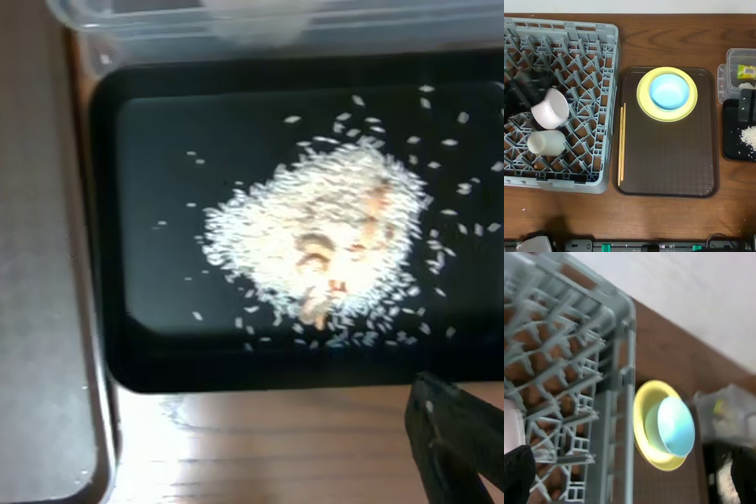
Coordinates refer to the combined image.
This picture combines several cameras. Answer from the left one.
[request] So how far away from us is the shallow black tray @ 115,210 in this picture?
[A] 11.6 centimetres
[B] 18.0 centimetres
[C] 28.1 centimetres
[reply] C
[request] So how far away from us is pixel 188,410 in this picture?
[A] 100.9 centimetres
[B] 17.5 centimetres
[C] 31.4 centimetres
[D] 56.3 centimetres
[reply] C
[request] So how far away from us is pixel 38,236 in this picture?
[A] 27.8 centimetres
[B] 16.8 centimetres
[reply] A
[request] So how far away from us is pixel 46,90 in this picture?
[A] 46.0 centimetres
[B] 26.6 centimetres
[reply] B
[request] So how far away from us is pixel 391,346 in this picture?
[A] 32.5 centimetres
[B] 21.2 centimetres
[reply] A
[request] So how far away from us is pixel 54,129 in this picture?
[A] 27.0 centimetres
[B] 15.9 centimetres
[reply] A
